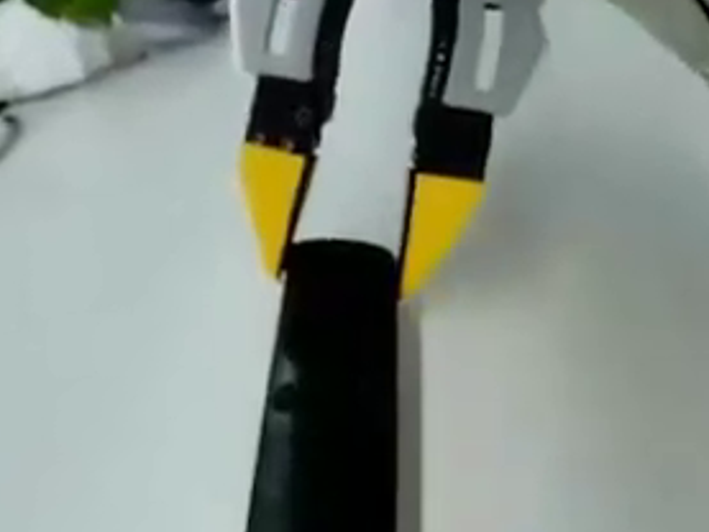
Find how much deeper the surface at (641, 221) is than the surface at (630, 469) in this image. A rough figure will do.
Answer: 0.08 m
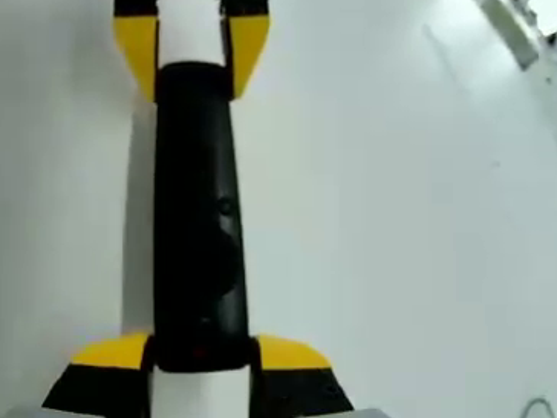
Find how much deeper the surface at (61, 8) is than the surface at (213, 169) in this image. A rough figure will do.
Answer: 0.03 m
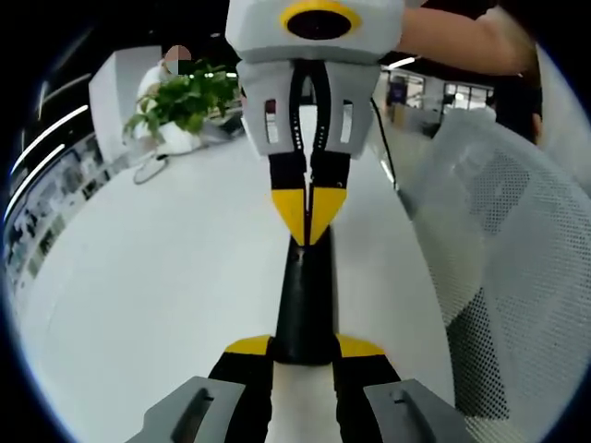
Find how much deeper the surface at (405, 145) is than the surface at (398, 209) in this image. A rough figure will do.
Answer: 1.93 m
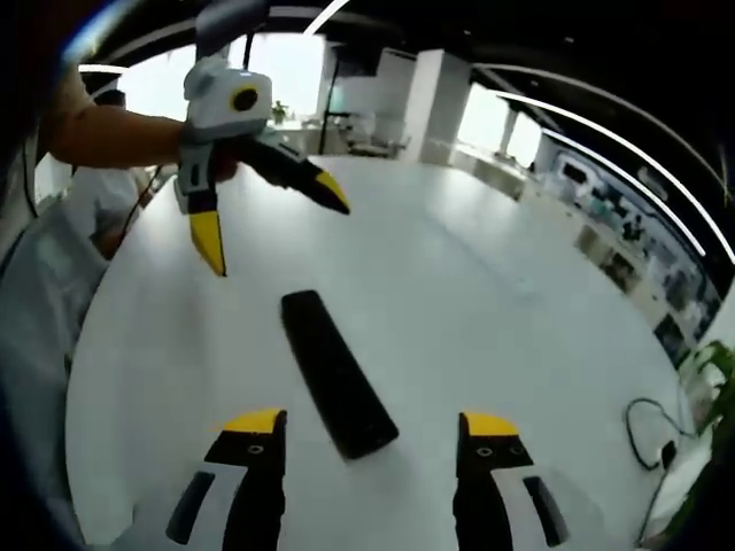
Find how much deeper the surface at (467, 105) is than the surface at (378, 484) in this image. A rough figure will do.
Answer: 2.88 m
